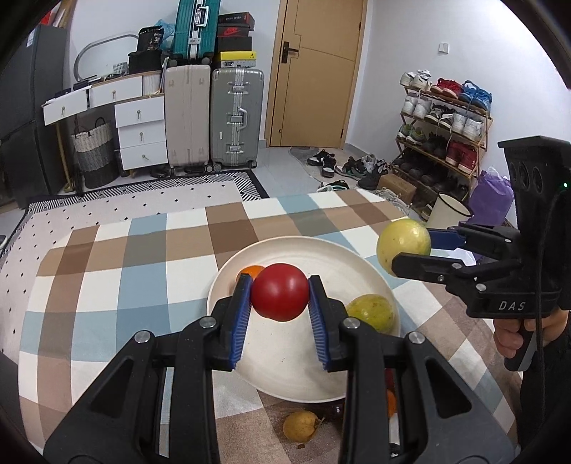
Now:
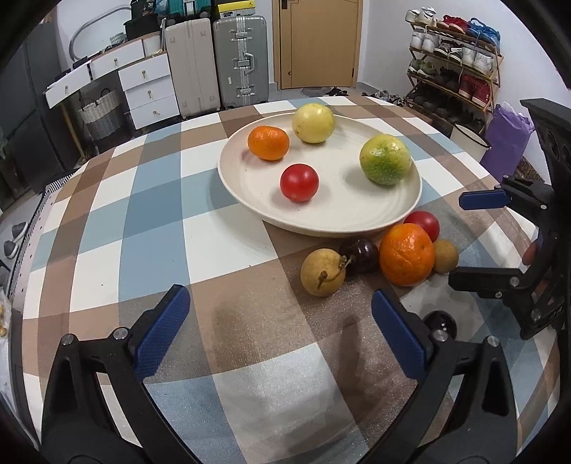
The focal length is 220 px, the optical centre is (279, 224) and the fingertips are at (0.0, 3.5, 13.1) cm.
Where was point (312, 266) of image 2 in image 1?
[293, 428]
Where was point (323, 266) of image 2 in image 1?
[301, 429]
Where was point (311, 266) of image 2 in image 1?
[292, 427]
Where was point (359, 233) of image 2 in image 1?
[333, 401]
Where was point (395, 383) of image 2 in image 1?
out of view
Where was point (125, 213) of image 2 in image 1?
[115, 334]
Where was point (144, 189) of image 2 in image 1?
[131, 306]
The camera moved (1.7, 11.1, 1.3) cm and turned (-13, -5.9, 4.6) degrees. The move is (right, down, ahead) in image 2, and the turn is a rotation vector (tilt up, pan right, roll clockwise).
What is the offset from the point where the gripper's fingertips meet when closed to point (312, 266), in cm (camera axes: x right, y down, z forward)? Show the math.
Same point in image 1: (293, 428)
Lens distortion: too large to triangulate
Depth by eye ~ 14.8 cm
Right of the camera = (x - centre x) * depth / focal length = (312 - 279) * 14.8 / 220 = 2.2 cm
Down from the camera = (y - centre y) * depth / focal length = (266 - 224) * 14.8 / 220 = 2.8 cm
From the fingertips = (right, down, depth) - fingertips = (2.2, 2.8, 14.8) - (0.0, 3.5, 13.1) = (2.2, -0.7, 1.7) cm
Is that point where the fingertips would close? no
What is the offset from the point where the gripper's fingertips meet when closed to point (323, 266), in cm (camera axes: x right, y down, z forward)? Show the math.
Same point in image 1: (301, 429)
Lens distortion: too large to triangulate
Depth by eye ~ 14.5 cm
Right of the camera = (x - centre x) * depth / focal length = (323 - 279) * 14.5 / 220 = 2.9 cm
Down from the camera = (y - centre y) * depth / focal length = (266 - 224) * 14.5 / 220 = 2.8 cm
From the fingertips = (right, down, depth) - fingertips = (2.9, 2.8, 14.5) - (0.0, 3.5, 13.1) = (2.9, -0.7, 1.4) cm
Is that point where the fingertips would close? no
